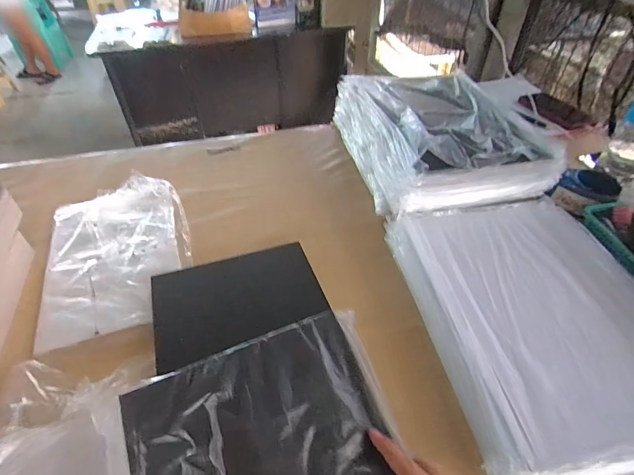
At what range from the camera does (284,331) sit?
0.44 meters

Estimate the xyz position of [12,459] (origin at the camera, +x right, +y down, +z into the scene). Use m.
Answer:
(-0.365, 0.267, 0.421)

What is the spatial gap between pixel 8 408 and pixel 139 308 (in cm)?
19.7

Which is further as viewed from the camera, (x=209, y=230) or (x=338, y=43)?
(x=338, y=43)

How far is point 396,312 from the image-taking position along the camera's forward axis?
58.5 cm

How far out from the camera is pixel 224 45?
7.904 feet

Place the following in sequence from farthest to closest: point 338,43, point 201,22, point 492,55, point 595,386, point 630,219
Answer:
1. point 338,43
2. point 201,22
3. point 492,55
4. point 630,219
5. point 595,386

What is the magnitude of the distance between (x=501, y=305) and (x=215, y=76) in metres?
2.63

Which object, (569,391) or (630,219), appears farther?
(630,219)

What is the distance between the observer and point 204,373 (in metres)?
0.40

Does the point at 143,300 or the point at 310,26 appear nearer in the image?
the point at 143,300

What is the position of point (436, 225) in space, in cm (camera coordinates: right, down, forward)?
(21.1, -2.2, 64.6)

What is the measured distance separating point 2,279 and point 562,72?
4.360 feet

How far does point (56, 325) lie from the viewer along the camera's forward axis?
0.55 meters

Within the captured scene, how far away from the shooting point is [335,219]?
78.2 centimetres

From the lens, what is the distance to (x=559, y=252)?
0.62 metres

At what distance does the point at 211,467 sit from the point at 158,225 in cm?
47.9

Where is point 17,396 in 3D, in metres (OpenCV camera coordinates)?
(-0.399, 0.212, 0.469)

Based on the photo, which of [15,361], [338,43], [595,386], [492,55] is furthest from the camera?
[338,43]

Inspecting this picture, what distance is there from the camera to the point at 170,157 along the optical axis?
916 mm

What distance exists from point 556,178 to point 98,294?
2.781 feet

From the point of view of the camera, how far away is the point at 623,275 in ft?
1.91

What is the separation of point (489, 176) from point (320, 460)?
55.1 centimetres
